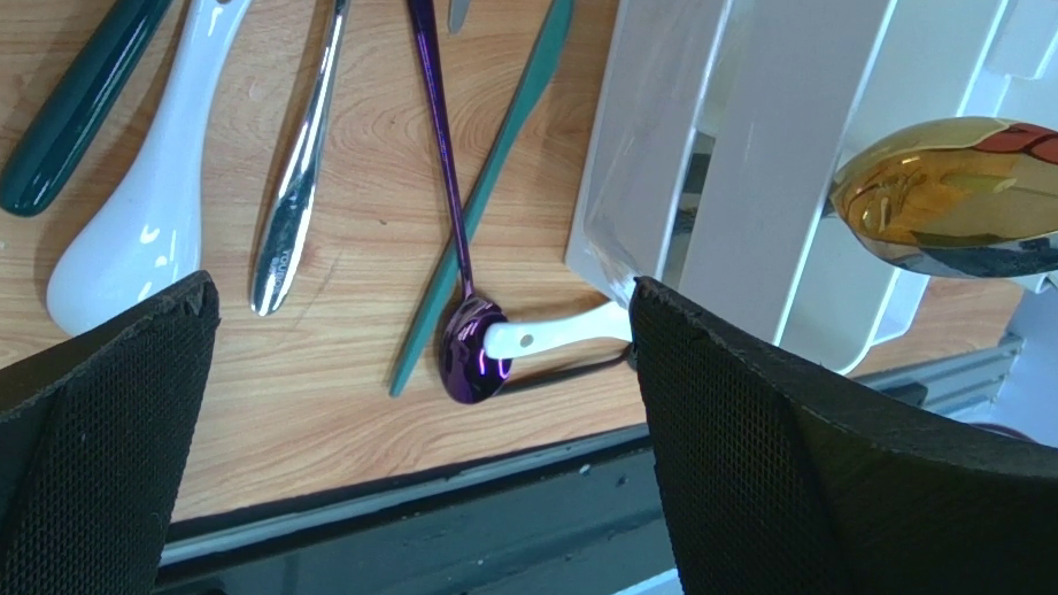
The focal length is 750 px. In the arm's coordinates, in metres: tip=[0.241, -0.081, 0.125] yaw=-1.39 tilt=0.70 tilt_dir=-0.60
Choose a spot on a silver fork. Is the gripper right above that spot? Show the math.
Silver fork: pixel (327, 54)
Spot straight below the gripper: (238, 131)
Error right in the picture: about 0.032 m
Error up in the picture: about 0.023 m
Picture right, in the arm's axes = (cos(yaw), sin(yaw)) = (cos(-1.39), sin(-1.39)) = (0.180, -0.984)
Picture up, in the arm's axes = (-sin(yaw), cos(yaw)) = (0.984, 0.180)
Move = error right * picture right + error up * picture up = 0.032 * (0.180, -0.984) + 0.023 * (0.984, 0.180) = (0.028, -0.027) m
New position = tip + move = (0.241, -0.081) + (0.028, -0.027) = (0.269, -0.108) m
Length of the move = sqrt(0.028^2 + (-0.027)^2) = 0.039 m
Lined up (within 0.02 m)? 0.039 >= 0.02, so no
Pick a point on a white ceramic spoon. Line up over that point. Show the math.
White ceramic spoon: pixel (146, 175)
Spot straight below the gripper: (238, 131)
Error right in the picture: about -0.032 m
Error up in the picture: about -0.005 m
Picture right, in the arm's axes = (cos(yaw), sin(yaw)) = (cos(-1.39), sin(-1.39)) = (0.180, -0.984)
Picture up, in the arm's axes = (-sin(yaw), cos(yaw)) = (0.984, 0.180)
Move = error right * picture right + error up * picture up = -0.032 * (0.180, -0.984) + (-0.005) * (0.984, 0.180) = (-0.011, 0.031) m
New position = tip + move = (0.241, -0.081) + (-0.011, 0.031) = (0.230, -0.050) m
Length of the move = sqrt((-0.011)^2 + 0.031^2) = 0.033 m
Lined up already (within 0.02 m)? 0.033 >= 0.02, so no
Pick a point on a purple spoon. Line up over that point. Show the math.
Purple spoon: pixel (439, 123)
Spot straight below the gripper: (238, 131)
Error right in the picture: about 0.076 m
Error up in the picture: about -0.008 m
Picture right, in the arm's axes = (cos(yaw), sin(yaw)) = (cos(-1.39), sin(-1.39)) = (0.180, -0.984)
Picture up, in the arm's axes = (-sin(yaw), cos(yaw)) = (0.984, 0.180)
Move = error right * picture right + error up * picture up = 0.076 * (0.180, -0.984) + (-0.008) * (0.984, 0.180) = (0.006, -0.076) m
New position = tip + move = (0.241, -0.081) + (0.006, -0.076) = (0.247, -0.157) m
Length of the move = sqrt(0.006^2 + (-0.076)^2) = 0.076 m
Lined up already (within 0.02 m)? 0.076 >= 0.02, so no
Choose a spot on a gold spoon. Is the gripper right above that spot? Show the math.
Gold spoon: pixel (974, 192)
Spot straight below the gripper: (238, 131)
Error right in the picture: about 0.110 m
Error up in the picture: about 0.017 m, after correcting for the viewing angle (in raw pixels, the point is below the landing spot)
Picture right, in the arm's axes = (cos(yaw), sin(yaw)) = (cos(-1.39), sin(-1.39)) = (0.180, -0.984)
Picture up, in the arm's axes = (-sin(yaw), cos(yaw)) = (0.984, 0.180)
Move = error right * picture right + error up * picture up = 0.110 * (0.180, -0.984) + 0.017 * (0.984, 0.180) = (0.037, -0.105) m
New position = tip + move = (0.241, -0.081) + (0.037, -0.105) = (0.278, -0.186) m
Length of the move = sqrt(0.037^2 + (-0.105)^2) = 0.111 m
Lined up (within 0.02 m)? 0.111 >= 0.02, so no
